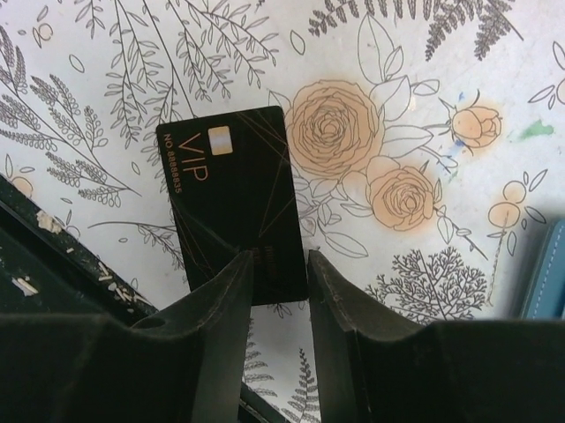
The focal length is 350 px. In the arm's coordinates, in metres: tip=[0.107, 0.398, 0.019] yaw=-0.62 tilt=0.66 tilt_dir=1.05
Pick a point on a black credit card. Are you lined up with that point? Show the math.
Black credit card: at (226, 162)
Going straight down, the gripper lands at: (280, 258)
Error right in the image ≈ -0.022 m
Error up in the image ≈ 0.042 m
Image right, in the arm's axes = (cos(yaw), sin(yaw)) = (cos(-0.62), sin(-0.62)) = (0.814, -0.581)
Image up, in the arm's axes = (-sin(yaw), cos(yaw)) = (0.581, 0.814)
Move = error right * image right + error up * image up = -0.022 * (0.814, -0.581) + 0.042 * (0.581, 0.814) = (0.006, 0.047) m
Goal = tip + move = (0.107, 0.398) + (0.006, 0.047) = (0.113, 0.445) m
Length of the move = sqrt(0.006^2 + 0.047^2) = 0.047 m
Lined up (within 0.02 m)? 0.047 >= 0.02, so no
